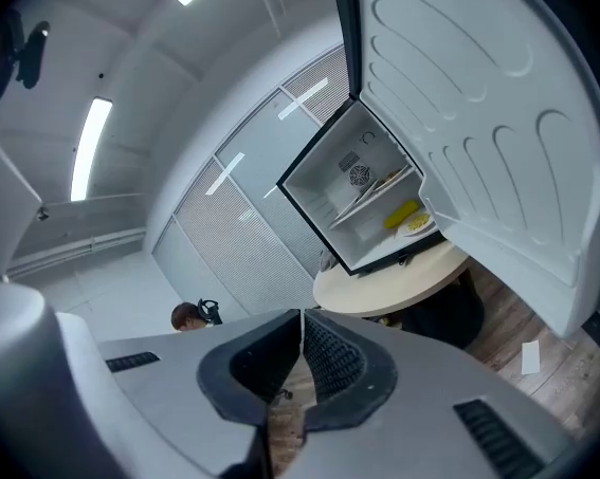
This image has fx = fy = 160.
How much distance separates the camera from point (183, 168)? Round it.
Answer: ~6ft
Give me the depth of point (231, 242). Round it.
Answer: ~6ft
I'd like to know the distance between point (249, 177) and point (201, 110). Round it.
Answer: ~4ft
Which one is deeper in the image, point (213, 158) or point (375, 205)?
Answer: Point (213, 158)
